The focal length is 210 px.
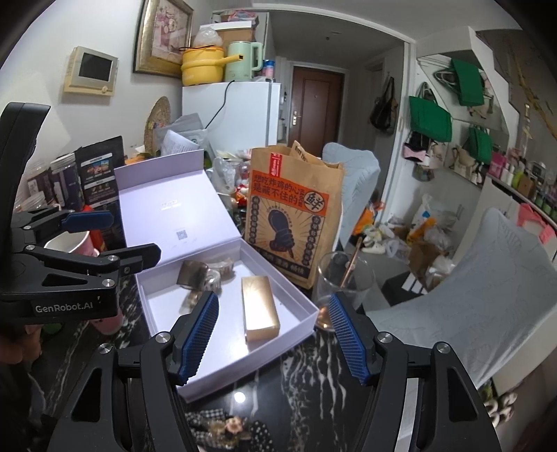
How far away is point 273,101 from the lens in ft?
2.94

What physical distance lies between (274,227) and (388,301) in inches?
49.09

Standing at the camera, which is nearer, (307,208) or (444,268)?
(307,208)

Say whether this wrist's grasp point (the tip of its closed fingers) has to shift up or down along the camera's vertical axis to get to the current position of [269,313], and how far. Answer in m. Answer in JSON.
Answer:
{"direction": "down", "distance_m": 0.067}

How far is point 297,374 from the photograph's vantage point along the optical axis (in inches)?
10.07

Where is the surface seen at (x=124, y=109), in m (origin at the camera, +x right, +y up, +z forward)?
(-0.578, 0.494, 0.563)

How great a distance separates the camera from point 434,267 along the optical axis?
1213mm

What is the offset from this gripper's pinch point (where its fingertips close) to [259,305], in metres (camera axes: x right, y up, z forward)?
(-0.022, -0.060, 0.162)

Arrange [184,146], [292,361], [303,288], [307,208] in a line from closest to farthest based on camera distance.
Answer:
1. [292,361]
2. [307,208]
3. [303,288]
4. [184,146]

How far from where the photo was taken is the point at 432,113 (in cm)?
116.8

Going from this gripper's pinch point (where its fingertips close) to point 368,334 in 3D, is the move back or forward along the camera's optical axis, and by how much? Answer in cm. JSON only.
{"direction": "back", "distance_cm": 5.0}

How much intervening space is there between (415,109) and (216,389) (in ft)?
6.51

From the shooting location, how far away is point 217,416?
0.18m

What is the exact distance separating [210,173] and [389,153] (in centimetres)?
186.1

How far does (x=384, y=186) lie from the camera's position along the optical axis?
180.5cm

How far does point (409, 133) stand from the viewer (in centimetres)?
143.0

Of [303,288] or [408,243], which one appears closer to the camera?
[303,288]

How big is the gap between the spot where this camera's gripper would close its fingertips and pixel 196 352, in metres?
0.06

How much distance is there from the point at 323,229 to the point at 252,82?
3.005 ft

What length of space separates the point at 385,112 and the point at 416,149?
54.3cm

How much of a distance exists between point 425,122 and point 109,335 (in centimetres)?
206.6

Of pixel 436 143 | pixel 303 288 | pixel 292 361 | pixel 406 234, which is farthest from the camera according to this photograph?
pixel 406 234

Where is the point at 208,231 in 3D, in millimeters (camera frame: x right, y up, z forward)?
(-130, 13, 409)

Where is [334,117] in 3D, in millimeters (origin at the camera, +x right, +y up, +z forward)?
(1092, 2180, 3353)

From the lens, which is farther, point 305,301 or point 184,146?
point 184,146

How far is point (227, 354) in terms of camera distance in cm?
27.3

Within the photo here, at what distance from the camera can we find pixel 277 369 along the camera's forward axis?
0.26m
